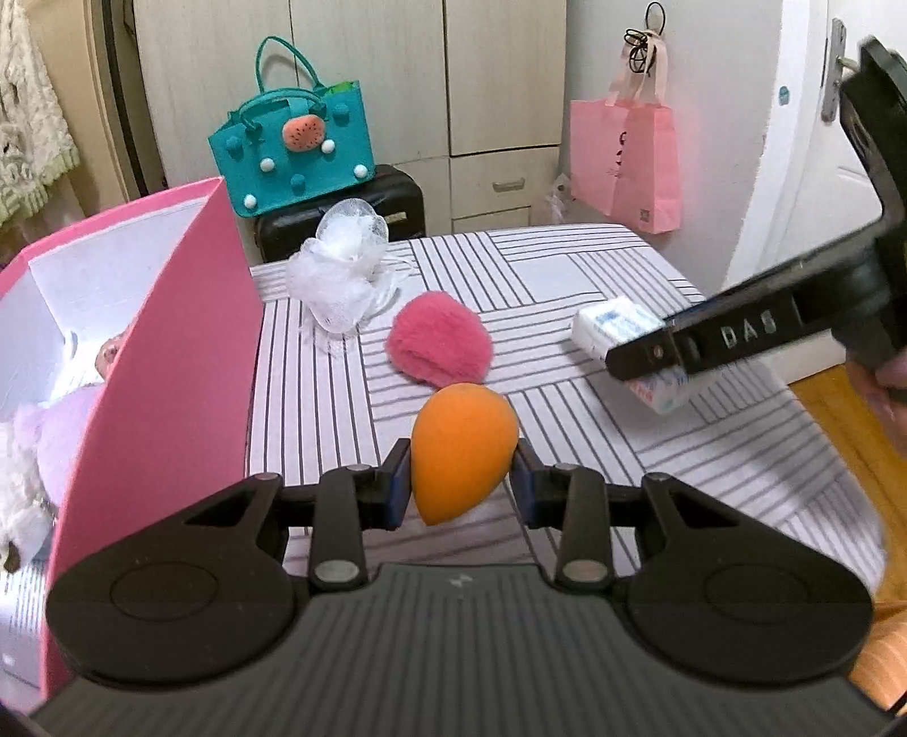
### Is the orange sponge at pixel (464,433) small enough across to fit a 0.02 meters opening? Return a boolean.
false

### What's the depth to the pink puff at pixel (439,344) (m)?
about 0.223 meters

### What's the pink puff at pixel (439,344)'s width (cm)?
about 5.7 centimeters

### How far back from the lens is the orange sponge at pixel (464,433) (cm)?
about 13.6 centimeters

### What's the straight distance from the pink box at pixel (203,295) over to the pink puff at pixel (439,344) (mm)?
about 125 millimeters

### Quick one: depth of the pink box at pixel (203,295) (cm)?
about 17.9 centimeters

